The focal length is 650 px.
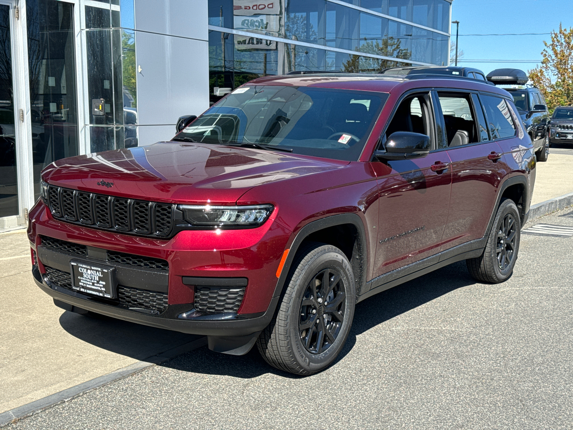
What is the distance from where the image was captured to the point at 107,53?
9.00 m

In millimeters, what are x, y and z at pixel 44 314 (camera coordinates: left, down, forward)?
(1856, 765, 4984)

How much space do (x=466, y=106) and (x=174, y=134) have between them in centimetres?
538

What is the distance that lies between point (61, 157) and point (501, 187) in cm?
582

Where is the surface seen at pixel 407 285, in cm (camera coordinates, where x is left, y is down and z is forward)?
(-117, 69, 632)

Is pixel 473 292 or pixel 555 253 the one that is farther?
pixel 555 253

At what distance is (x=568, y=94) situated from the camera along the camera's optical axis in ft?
155

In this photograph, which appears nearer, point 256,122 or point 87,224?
point 87,224

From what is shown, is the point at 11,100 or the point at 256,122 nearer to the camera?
the point at 256,122

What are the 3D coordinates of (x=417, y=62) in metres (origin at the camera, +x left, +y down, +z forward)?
(-4.68, -5.44, 23.23)

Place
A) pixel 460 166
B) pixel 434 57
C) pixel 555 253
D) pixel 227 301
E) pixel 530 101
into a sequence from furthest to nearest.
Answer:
pixel 434 57 → pixel 530 101 → pixel 555 253 → pixel 460 166 → pixel 227 301

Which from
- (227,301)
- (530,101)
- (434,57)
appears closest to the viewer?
(227,301)

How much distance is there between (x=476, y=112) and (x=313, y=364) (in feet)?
10.2

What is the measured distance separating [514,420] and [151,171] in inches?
98.1

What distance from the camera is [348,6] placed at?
18531 mm

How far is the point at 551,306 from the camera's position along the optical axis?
5.70 meters

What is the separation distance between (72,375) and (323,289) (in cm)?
162

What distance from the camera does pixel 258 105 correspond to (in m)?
5.16

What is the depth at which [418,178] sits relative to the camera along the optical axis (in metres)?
4.82

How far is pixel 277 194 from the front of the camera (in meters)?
3.64

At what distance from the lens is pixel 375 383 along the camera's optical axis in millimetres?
3988

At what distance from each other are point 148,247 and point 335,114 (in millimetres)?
1917

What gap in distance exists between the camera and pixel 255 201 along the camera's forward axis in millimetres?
3516
